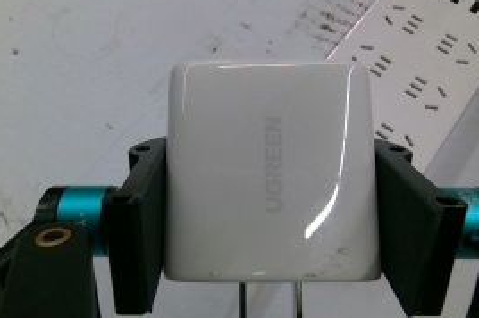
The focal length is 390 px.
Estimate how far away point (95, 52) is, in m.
0.287
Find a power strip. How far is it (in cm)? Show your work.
Pixel: (431, 33)
Opposite edges: (367, 14), (478, 87)
Span in the image = √((478 - 367)² + (87 - 14)²) = 133 px
Actual span ≈ 8.4 cm
Depth = focal length × actual span / span in the image = 390 × 8.4 / 133 = 24.6 cm
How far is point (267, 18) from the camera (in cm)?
29.6
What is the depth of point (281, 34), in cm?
29.1
